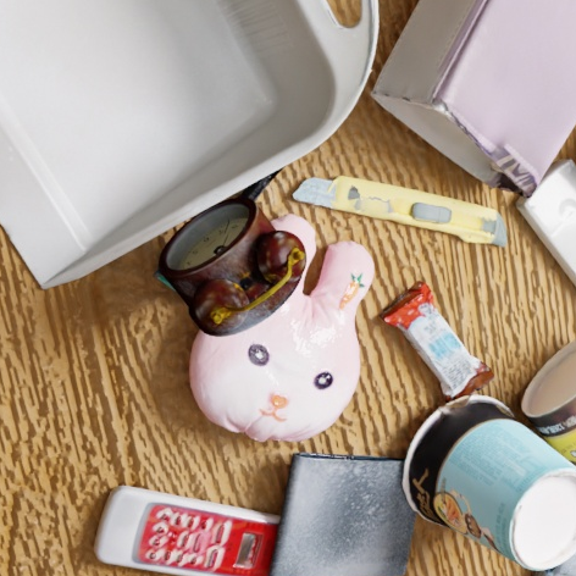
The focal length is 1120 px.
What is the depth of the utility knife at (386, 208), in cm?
83.0
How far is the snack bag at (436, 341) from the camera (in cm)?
85.0
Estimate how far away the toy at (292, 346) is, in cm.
79.0
